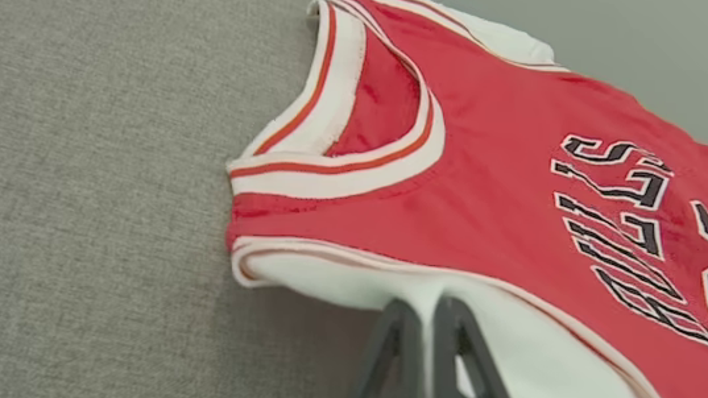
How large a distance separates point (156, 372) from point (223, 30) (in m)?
0.180

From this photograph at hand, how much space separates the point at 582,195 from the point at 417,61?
110 millimetres

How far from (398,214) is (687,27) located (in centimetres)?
70.4

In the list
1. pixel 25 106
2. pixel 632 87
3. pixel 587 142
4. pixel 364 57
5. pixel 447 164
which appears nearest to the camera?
pixel 25 106

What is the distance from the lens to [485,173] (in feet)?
0.937

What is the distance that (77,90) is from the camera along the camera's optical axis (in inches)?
9.55

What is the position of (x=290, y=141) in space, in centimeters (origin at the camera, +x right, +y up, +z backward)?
(-2.3, 2.1, -25.1)

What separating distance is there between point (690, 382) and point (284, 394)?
14.6 centimetres

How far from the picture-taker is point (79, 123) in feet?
0.755

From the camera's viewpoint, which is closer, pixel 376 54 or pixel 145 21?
pixel 145 21

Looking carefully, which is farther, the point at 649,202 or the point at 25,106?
the point at 649,202

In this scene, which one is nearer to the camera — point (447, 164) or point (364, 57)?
point (447, 164)

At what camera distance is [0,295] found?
0.576 ft

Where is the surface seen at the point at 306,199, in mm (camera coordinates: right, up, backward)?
(-16, 0, -225)

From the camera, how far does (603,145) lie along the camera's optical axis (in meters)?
0.353

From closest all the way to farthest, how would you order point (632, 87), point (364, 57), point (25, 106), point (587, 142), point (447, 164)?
point (25, 106) → point (447, 164) → point (364, 57) → point (587, 142) → point (632, 87)

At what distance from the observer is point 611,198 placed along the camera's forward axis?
12.33 inches

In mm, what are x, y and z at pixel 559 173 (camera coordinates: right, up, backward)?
(102, 13, -314)

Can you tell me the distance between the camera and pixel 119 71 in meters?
0.258

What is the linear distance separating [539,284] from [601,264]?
0.158 feet

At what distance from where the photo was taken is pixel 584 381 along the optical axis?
150mm

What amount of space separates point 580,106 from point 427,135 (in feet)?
0.472

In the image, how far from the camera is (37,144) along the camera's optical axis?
0.713 ft
